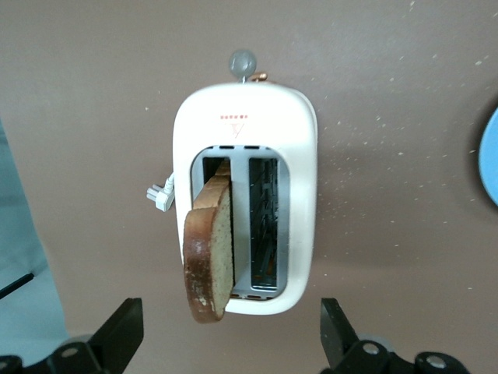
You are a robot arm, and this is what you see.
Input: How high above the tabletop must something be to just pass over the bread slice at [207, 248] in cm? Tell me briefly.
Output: It reaches 23.6 centimeters.
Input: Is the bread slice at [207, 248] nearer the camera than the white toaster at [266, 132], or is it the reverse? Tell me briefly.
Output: The bread slice, it seems.
